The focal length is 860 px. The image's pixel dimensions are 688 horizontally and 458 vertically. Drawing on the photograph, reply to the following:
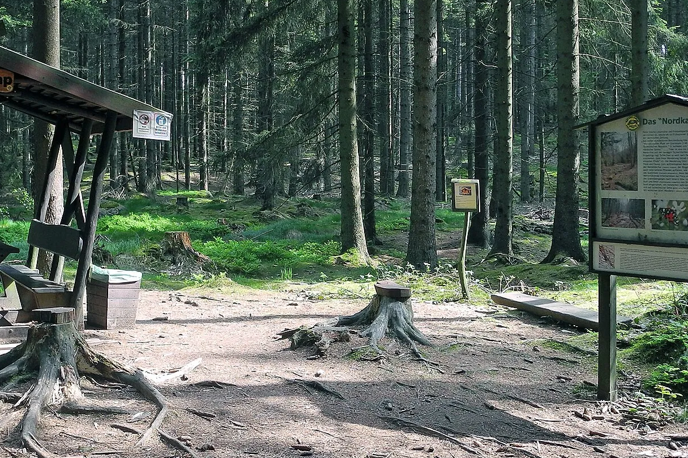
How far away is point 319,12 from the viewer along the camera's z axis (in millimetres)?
20072

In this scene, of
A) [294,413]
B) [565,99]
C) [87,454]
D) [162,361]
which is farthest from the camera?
[565,99]

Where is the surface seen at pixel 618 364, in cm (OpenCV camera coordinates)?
(274, 138, 893)

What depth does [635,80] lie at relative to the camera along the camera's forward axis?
1547cm

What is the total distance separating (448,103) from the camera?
51022mm

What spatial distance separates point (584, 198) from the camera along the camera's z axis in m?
34.5

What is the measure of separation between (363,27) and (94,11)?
1081 centimetres

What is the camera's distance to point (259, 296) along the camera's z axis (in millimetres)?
13718

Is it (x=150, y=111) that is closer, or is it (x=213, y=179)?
(x=150, y=111)

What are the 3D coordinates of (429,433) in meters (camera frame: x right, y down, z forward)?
(0.64, 1.54, 6.52)

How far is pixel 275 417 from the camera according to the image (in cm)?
675

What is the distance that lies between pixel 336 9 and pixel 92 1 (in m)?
12.2

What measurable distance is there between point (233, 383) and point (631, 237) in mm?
3592

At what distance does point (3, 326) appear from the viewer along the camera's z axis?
9.37m

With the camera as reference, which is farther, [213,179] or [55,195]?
[213,179]

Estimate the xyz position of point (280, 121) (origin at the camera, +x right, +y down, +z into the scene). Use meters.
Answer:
(-2.75, -4.61, 36.98)

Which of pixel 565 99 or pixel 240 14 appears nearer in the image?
pixel 565 99

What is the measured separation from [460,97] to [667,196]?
162 feet

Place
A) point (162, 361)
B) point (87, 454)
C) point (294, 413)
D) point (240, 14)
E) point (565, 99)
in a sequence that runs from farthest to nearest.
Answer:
point (240, 14), point (565, 99), point (162, 361), point (294, 413), point (87, 454)

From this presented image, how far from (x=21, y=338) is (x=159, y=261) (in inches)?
277

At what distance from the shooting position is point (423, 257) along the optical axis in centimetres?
1591

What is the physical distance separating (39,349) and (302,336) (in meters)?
3.22

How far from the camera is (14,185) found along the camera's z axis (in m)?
34.3
